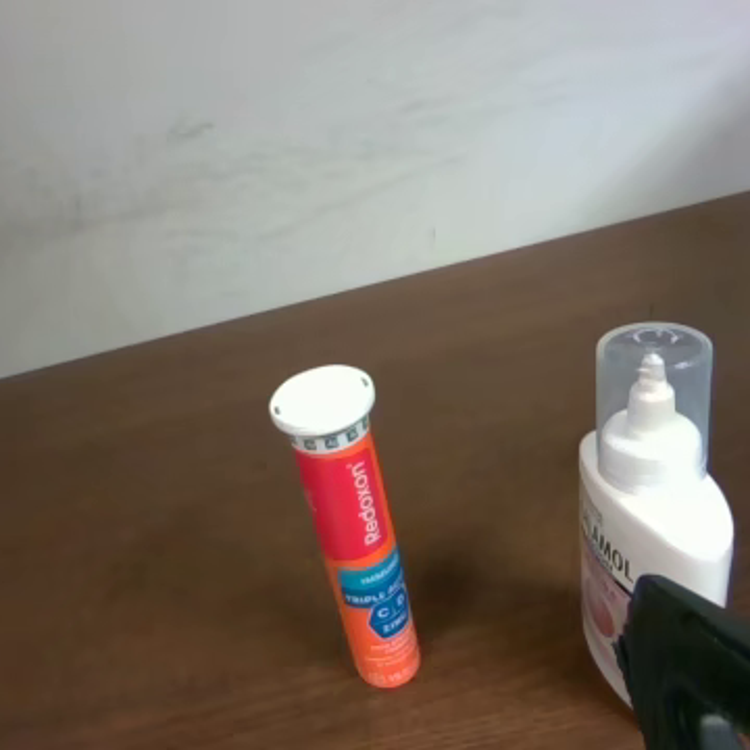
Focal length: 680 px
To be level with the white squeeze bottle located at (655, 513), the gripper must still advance 3.6 inches.
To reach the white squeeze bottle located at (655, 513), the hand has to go right.
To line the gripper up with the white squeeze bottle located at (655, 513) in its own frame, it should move 4.1 inches to the right and 2.0 inches down.
